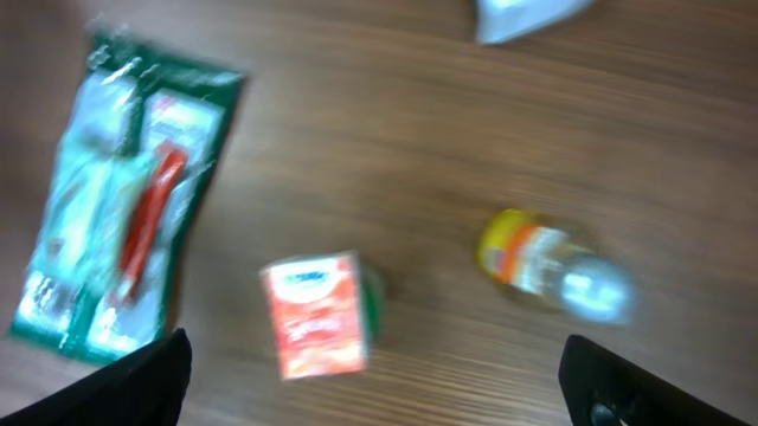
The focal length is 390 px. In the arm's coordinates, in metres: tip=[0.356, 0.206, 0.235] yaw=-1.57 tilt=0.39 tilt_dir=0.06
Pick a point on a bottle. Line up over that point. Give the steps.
Bottle: pixel (548, 268)
Going straight down, the gripper lands at: (383, 241)
Gap right in the image ≈ 0.086 m
Gap up in the image ≈ 0.004 m
Image right, in the arm's axes = (cos(yaw), sin(yaw)) = (cos(-1.57), sin(-1.57)) = (0.001, -1.000)
Image up, in the arm's axes = (-sin(yaw), cos(yaw)) = (1.000, 0.001)
Move = gap right · image right + gap up · image up = 0.086 · (0.001, -1.000) + 0.004 · (1.000, 0.001) = (0.004, -0.086) m
Goal = tip + move = (0.356, 0.206) + (0.004, -0.086) = (0.360, 0.120) m
Distance to move = √(0.004² + (-0.086)²) = 0.086 m
Lined up already (within 0.02 m)? 0.086 ≥ 0.02, so no
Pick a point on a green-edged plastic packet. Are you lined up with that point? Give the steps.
Green-edged plastic packet: pixel (156, 96)
Going straight down, the gripper lands at: (383, 241)
Gap right in the image ≈ -0.199 m
Gap up in the image ≈ 0.125 m
Image right, in the arm's axes = (cos(yaw), sin(yaw)) = (cos(-1.57), sin(-1.57)) = (0.001, -1.000)
Image up, in the arm's axes = (-sin(yaw), cos(yaw)) = (1.000, 0.001)
Move = gap right · image right + gap up · image up = -0.199 · (0.001, -1.000) + 0.125 · (1.000, 0.001) = (0.125, 0.199) m
Goal = tip + move = (0.356, 0.206) + (0.125, 0.199) = (0.481, 0.405) m
Distance to move = √(0.125² + 0.199²) = 0.235 m
Lined up (within 0.02 m)? 0.235 ≥ 0.02, so no
